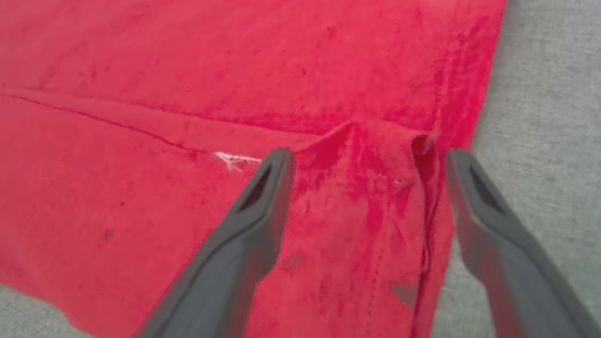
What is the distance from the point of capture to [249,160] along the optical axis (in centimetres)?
16.3

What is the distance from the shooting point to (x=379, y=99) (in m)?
0.155

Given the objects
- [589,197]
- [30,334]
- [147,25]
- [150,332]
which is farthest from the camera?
[147,25]

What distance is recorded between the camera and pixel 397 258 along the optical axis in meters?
0.132

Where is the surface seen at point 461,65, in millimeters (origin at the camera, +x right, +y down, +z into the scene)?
(64, -41, 146)

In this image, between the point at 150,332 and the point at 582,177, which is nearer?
the point at 150,332

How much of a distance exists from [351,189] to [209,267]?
0.251 ft

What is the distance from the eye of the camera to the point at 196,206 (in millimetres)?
164

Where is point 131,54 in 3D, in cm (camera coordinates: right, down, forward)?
(-8.2, -5.7, 20.3)

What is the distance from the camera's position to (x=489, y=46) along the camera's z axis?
145mm

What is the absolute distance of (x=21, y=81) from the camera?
21.8 centimetres

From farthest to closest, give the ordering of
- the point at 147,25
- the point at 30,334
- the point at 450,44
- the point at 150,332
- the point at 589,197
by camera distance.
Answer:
the point at 147,25 > the point at 30,334 > the point at 450,44 > the point at 589,197 > the point at 150,332

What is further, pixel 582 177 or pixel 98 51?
pixel 98 51

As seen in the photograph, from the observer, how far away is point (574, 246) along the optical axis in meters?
0.121

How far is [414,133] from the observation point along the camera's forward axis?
13.8 cm

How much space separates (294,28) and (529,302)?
0.153 m

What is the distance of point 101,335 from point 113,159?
0.069m

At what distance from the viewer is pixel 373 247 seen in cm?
13.6

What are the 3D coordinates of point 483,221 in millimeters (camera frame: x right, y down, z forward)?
(37, 11, 77)

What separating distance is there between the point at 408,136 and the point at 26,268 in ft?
0.539

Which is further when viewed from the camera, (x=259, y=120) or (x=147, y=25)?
(x=147, y=25)

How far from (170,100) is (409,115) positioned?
0.354 ft

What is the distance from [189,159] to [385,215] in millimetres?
84
